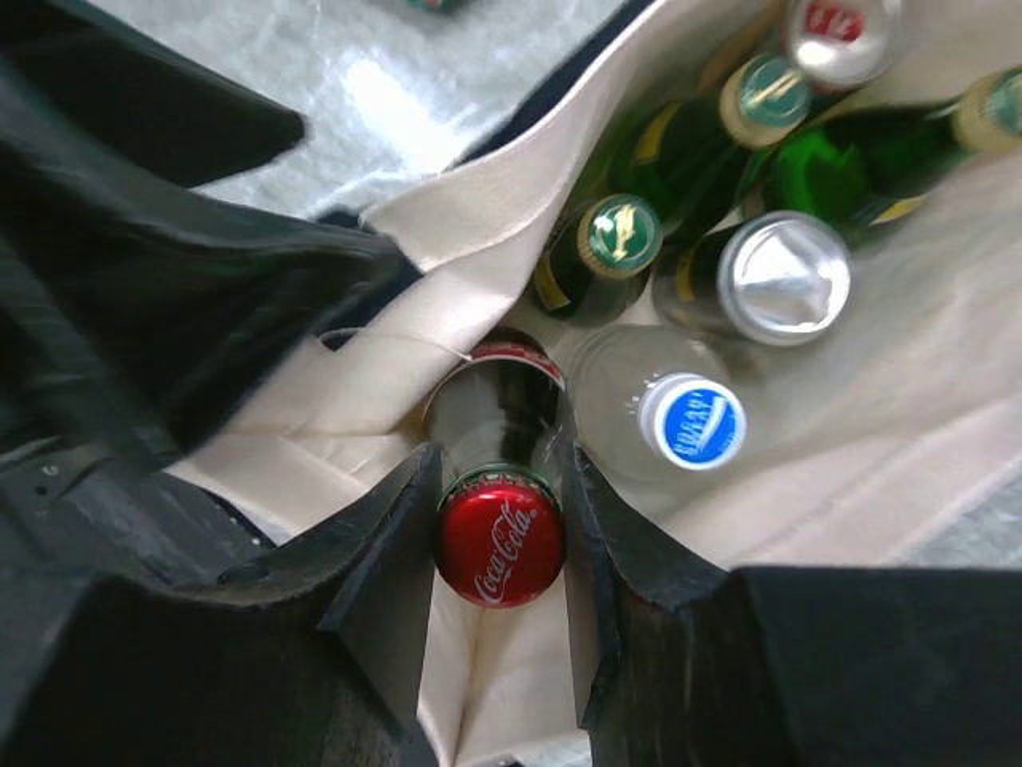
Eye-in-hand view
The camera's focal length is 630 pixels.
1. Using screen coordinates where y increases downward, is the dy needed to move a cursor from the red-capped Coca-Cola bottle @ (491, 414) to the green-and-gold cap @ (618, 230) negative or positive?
negative
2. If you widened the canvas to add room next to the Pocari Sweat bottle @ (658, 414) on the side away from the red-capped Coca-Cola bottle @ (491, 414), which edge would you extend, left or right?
right
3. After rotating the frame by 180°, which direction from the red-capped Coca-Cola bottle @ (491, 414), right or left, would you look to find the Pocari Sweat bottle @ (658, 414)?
left
